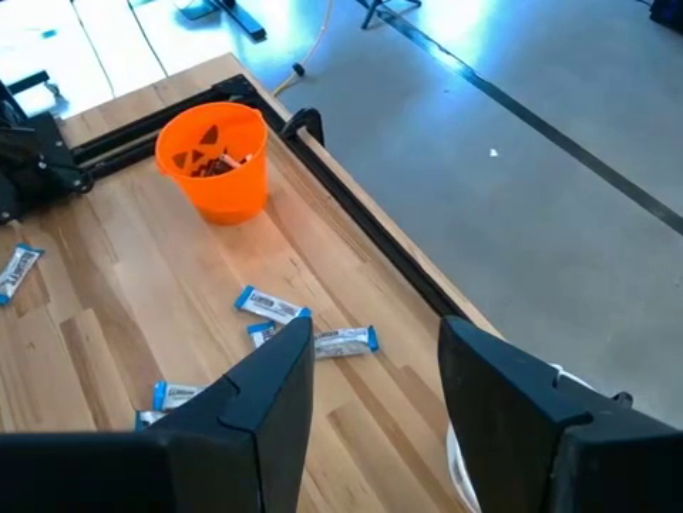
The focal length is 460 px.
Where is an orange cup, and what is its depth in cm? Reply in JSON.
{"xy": [221, 127], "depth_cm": 67.2}
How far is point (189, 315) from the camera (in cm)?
59.2
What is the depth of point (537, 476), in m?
0.064
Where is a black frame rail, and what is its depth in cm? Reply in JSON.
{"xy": [120, 148], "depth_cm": 76.8}
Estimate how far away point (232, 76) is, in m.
0.829
